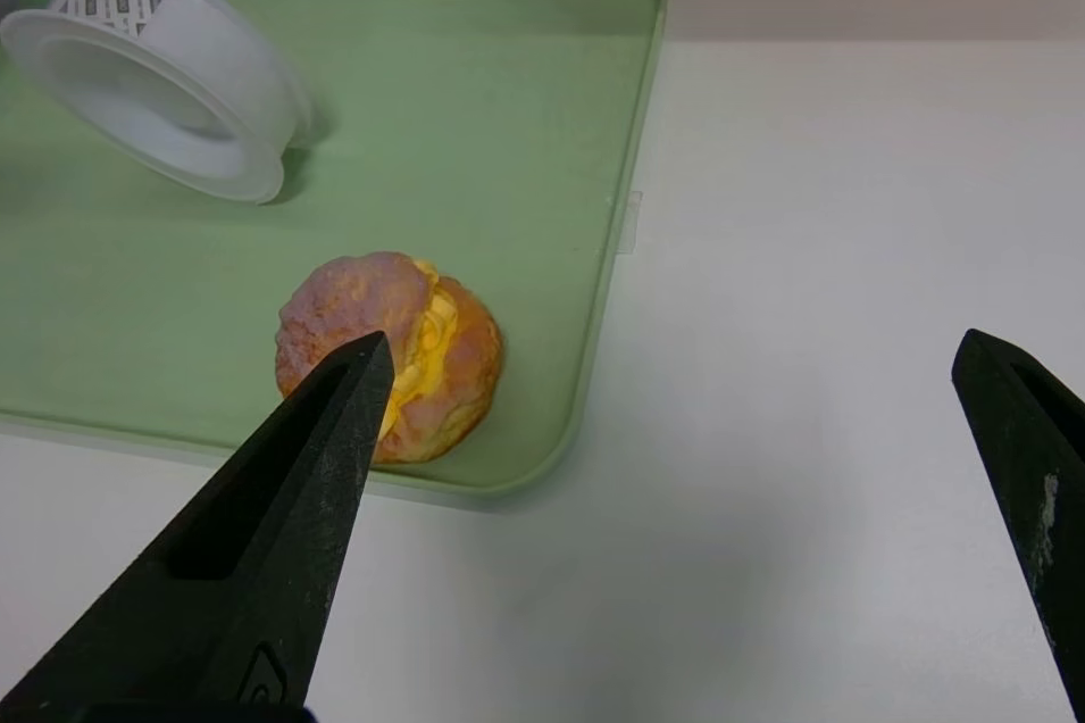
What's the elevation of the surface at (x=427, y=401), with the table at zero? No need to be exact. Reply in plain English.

Its height is 0.04 meters.

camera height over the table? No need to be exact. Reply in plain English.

It's 0.25 meters up.

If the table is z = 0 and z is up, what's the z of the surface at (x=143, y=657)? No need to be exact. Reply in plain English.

Its height is 0.20 meters.

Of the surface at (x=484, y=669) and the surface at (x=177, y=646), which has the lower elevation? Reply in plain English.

It's the surface at (x=484, y=669).

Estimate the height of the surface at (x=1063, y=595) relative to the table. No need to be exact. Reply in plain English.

Its height is 0.16 meters.

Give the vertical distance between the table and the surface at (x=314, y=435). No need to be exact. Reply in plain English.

Its height is 0.17 meters.

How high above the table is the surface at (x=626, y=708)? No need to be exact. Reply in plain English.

It's 0.00 meters up.

